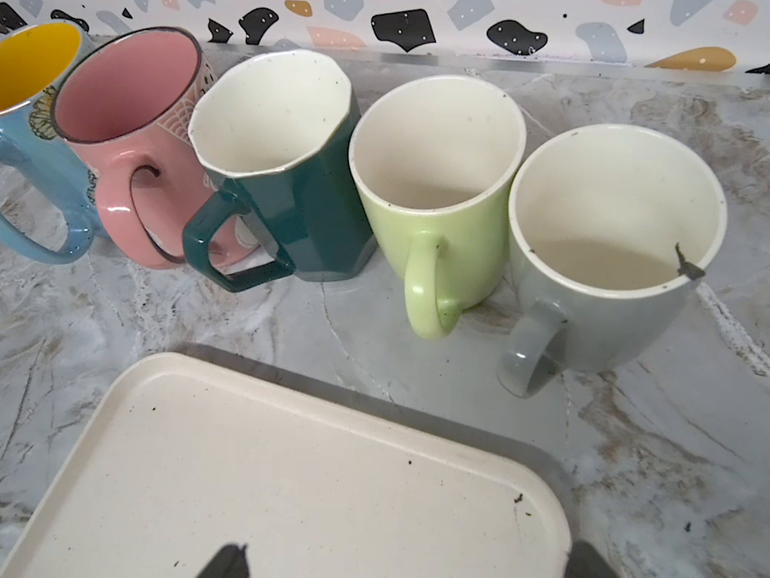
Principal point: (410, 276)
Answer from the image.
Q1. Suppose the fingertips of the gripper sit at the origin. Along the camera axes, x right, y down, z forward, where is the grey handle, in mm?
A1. (46, -18, 99)

